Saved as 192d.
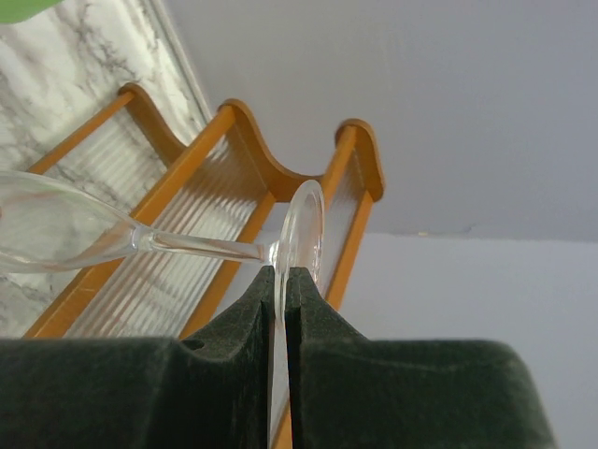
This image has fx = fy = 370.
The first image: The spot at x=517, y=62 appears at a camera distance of forty-two centimetres.
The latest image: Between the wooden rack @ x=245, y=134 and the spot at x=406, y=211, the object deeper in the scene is the spot at x=406, y=211.
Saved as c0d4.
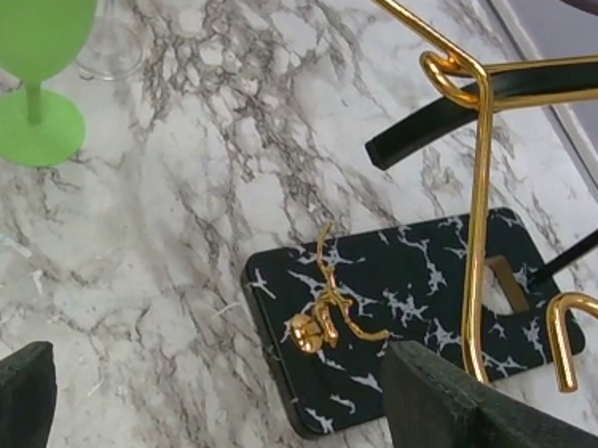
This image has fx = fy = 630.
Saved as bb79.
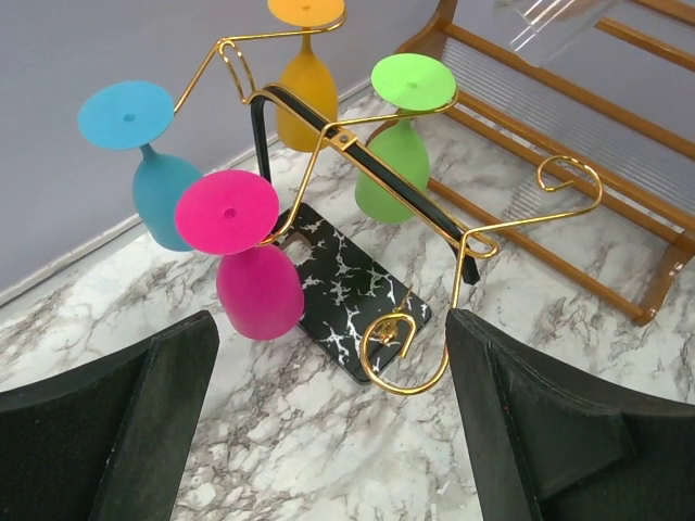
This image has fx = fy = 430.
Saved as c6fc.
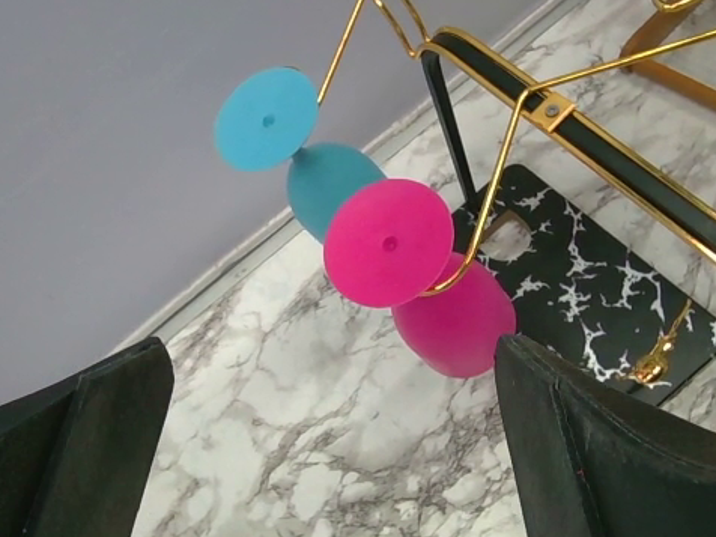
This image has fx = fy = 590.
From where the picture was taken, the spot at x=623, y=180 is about twenty-nine centimetres away.
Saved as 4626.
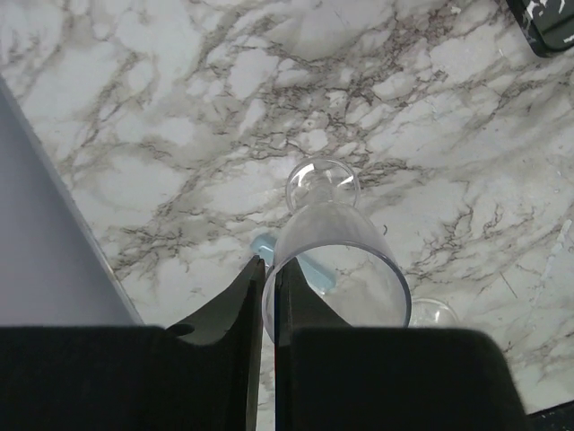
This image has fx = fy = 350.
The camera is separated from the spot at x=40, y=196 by forty-four centimetres.
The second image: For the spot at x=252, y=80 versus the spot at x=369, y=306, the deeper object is the spot at x=252, y=80.
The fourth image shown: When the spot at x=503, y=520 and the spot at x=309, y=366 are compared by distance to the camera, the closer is the spot at x=503, y=520.
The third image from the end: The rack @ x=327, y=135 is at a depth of thirty-six centimetres.
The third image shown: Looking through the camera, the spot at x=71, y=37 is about forty-four centimetres away.
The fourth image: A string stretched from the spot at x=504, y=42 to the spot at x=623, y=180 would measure forty-seven centimetres.
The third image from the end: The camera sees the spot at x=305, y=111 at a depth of thirty-seven centimetres.
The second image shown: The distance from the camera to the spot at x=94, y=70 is fifty-two centimetres.
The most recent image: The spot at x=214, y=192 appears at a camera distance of thirty-nine centimetres.
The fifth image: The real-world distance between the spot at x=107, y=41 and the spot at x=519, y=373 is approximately fifty-seven centimetres.
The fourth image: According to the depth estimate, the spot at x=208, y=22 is fifty-one centimetres from the camera.
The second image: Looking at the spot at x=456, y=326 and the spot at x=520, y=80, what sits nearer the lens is the spot at x=520, y=80.
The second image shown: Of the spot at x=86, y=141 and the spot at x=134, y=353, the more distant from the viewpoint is the spot at x=86, y=141.
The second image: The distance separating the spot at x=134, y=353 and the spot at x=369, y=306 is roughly seventeen centimetres.
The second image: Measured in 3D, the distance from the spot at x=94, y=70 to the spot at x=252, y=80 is fourteen centimetres.
